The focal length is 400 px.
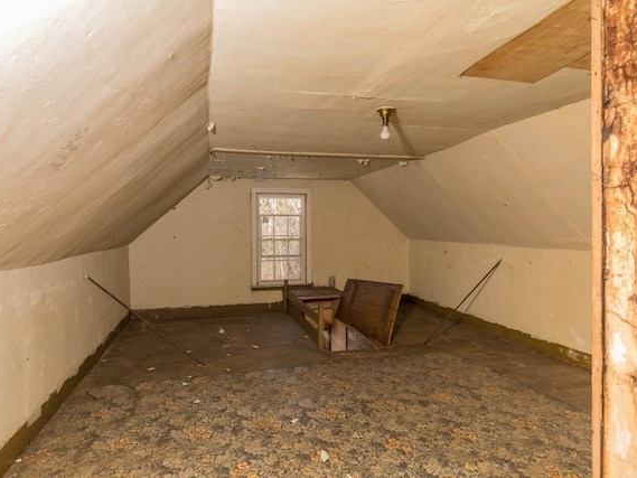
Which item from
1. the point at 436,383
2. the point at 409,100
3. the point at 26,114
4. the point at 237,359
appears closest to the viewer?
the point at 26,114

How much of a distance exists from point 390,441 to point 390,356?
162 cm

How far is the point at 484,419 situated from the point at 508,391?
1.94 ft

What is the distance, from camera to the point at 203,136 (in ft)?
10.8

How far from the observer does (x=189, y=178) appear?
476cm

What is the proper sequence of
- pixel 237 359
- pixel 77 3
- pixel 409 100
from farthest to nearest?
pixel 237 359, pixel 409 100, pixel 77 3

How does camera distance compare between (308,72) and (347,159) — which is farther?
(347,159)

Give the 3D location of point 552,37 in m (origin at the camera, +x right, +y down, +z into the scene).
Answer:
(1.05, -0.90, 1.81)

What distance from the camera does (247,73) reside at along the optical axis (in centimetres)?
212

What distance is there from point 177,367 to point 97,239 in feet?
4.54

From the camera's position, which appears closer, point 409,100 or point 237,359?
point 409,100

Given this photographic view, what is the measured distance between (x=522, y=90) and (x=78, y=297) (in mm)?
3730

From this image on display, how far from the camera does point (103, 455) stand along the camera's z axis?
2.33 meters

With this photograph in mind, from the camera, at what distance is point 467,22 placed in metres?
1.65

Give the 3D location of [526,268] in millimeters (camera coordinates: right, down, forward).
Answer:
(2294, 321, 4451)

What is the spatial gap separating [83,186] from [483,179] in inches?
137

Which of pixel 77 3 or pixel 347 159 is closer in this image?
pixel 77 3

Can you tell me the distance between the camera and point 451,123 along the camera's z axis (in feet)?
10.3

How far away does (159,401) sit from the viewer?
9.99 ft

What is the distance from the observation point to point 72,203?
86.1 inches

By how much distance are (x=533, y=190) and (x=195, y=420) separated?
3.36 meters

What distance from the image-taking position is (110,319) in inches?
178

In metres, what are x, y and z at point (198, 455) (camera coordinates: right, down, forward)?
(-0.69, 1.24, 2.31)
